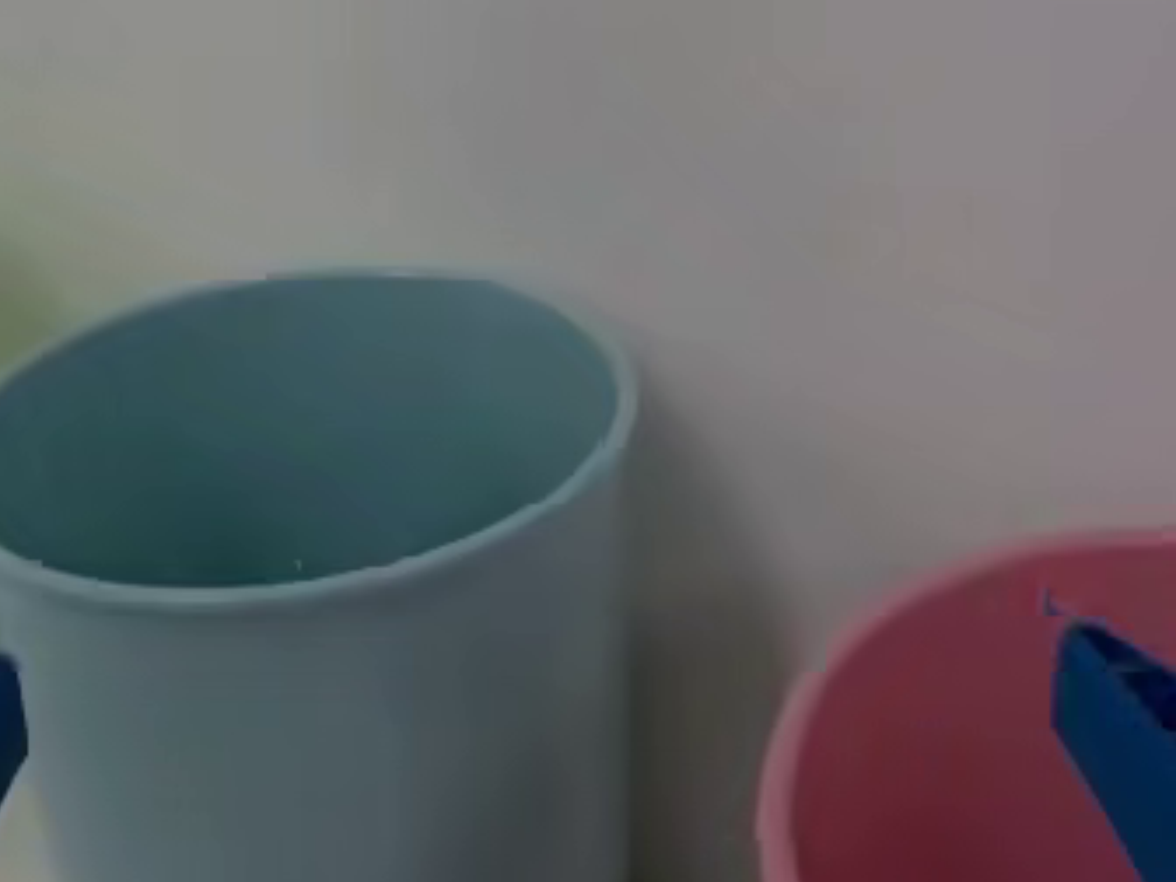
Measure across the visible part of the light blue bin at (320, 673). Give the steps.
Actual size ≈ 14.0 cm
Opposite edges: (58, 866), (624, 693)
Size in the image = sqrt((624 - 58)^2 + (866 - 693)^2) = 592 px
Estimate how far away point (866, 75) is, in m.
0.312
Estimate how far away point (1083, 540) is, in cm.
25.7
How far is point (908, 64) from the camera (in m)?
0.305
